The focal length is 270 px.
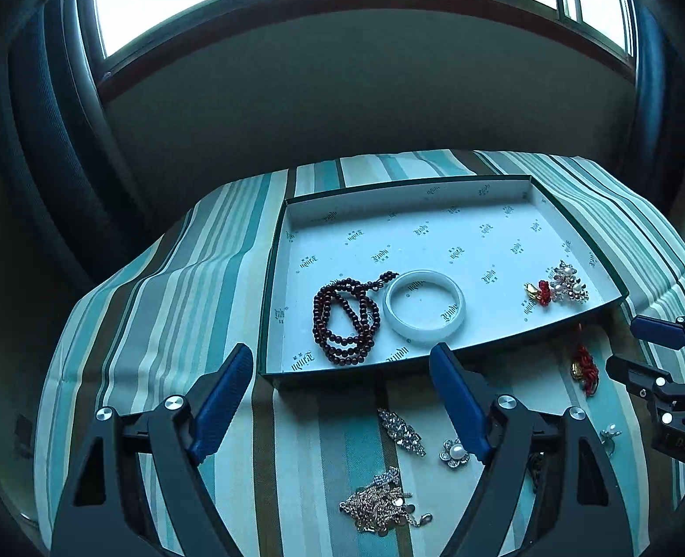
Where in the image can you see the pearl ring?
[610, 432]

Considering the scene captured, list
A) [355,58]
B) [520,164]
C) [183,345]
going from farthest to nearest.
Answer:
[355,58], [520,164], [183,345]

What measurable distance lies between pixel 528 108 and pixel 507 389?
2.848 ft

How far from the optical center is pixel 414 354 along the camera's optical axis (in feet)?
0.63

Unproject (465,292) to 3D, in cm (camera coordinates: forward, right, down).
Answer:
(22.2, 11.0, 1.3)

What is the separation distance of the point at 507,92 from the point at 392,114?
379 mm

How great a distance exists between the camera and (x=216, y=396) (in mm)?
78

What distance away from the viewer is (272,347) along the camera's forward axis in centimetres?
19.4

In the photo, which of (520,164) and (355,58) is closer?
(520,164)

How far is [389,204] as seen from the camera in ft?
1.02

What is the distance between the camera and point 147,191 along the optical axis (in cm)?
66.5

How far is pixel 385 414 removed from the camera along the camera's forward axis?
0.16 metres

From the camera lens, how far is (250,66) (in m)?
0.48

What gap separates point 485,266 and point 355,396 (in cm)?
17.3

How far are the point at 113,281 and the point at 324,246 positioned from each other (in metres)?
0.38

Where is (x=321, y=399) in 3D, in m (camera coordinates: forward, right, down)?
(0.180, -0.015, 0.087)

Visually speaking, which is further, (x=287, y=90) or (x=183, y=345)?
(x=287, y=90)

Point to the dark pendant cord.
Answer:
[537,466]

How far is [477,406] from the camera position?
0.07m
